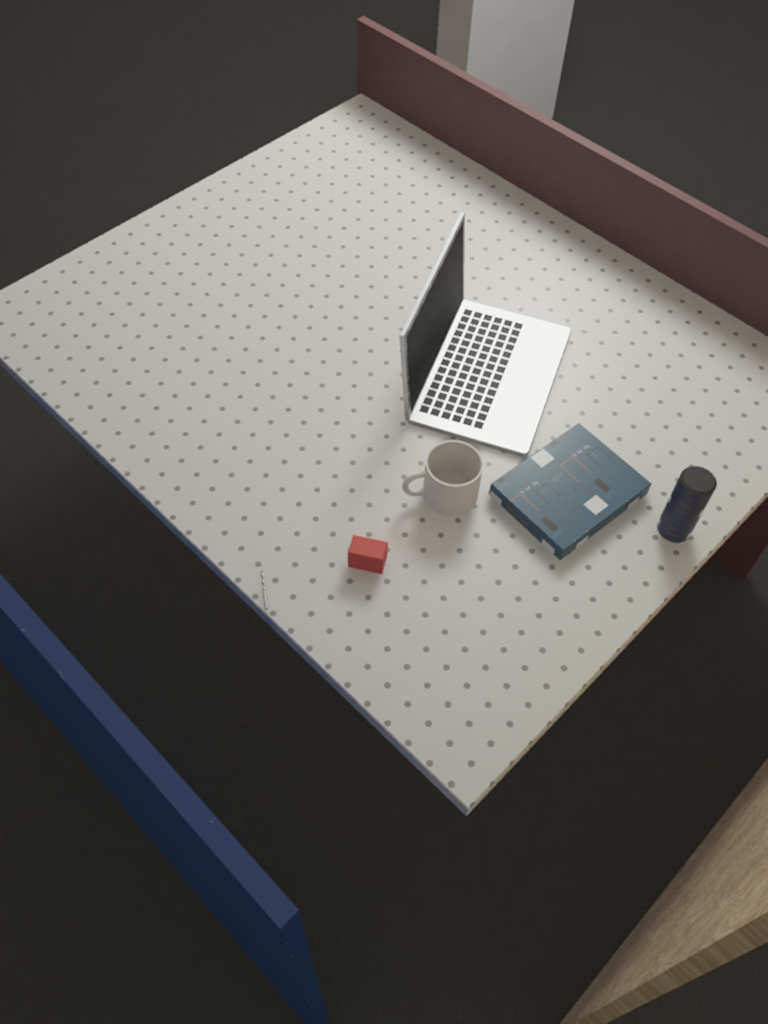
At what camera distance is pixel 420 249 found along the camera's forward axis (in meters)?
1.803

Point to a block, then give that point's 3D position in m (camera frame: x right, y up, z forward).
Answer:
[367,554], at (-0.024, -0.062, 1.359)

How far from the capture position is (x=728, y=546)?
2103 mm

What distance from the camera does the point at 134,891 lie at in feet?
5.675

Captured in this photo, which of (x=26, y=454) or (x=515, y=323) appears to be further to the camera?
(x=26, y=454)

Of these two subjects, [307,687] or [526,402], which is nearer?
[526,402]

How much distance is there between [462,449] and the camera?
1.444 m

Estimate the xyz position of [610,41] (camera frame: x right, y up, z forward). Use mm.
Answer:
(835, 1735, 3427)

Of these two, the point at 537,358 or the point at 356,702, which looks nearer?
the point at 356,702

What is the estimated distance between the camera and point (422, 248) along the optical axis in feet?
5.921

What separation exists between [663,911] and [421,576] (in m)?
0.666

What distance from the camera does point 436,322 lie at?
1554 millimetres

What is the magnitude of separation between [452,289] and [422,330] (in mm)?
164

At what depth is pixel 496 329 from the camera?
166.6cm

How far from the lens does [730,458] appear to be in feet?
5.012

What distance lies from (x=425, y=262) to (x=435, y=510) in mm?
580

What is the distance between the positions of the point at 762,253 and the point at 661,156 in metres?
1.633

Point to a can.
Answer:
(686, 503)

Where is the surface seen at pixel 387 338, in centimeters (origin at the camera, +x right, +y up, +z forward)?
(0.6, 31.1, 166.6)
